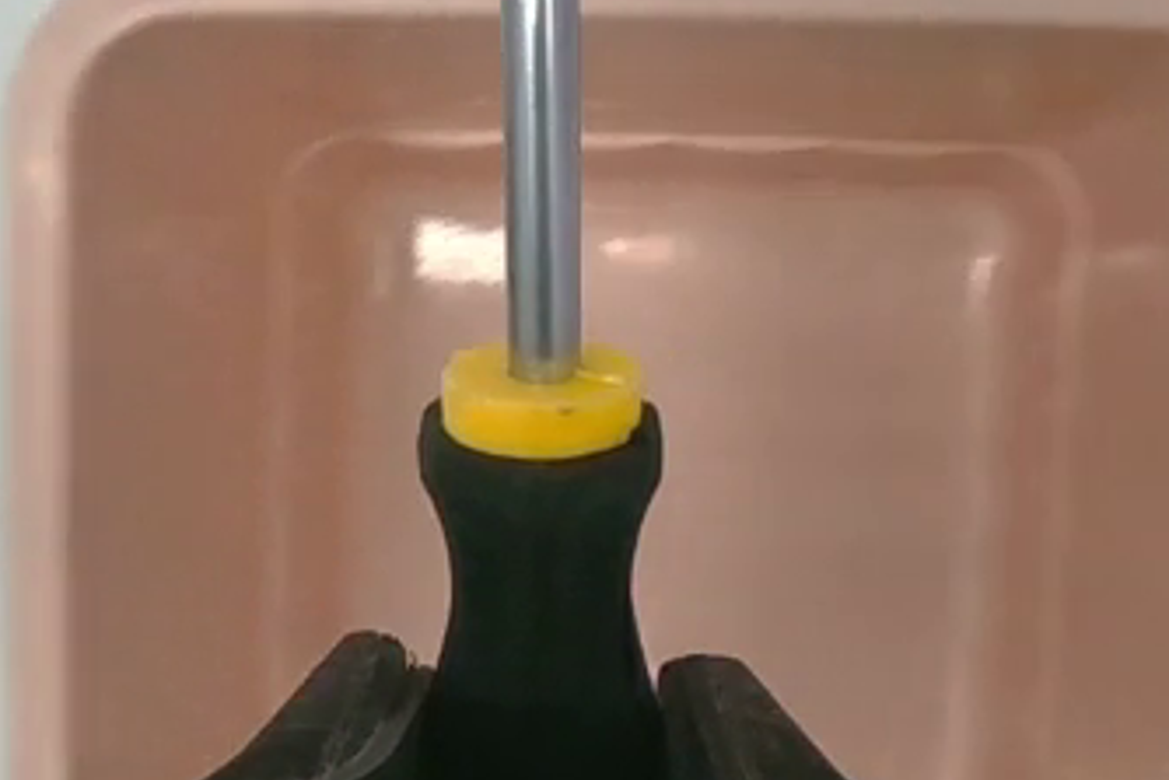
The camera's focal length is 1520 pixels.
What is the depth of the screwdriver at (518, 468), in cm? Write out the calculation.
Actual span ~ 1.9 cm
Edges: (421, 468), (659, 468)
Span in pixels = 659 - 421 = 238 px
Depth = focal length * actual span / span in pixels = 1520 * 1.9 / 238 = 12.1 cm
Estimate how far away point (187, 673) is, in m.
0.30
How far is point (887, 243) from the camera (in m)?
0.36
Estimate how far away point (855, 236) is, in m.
0.36
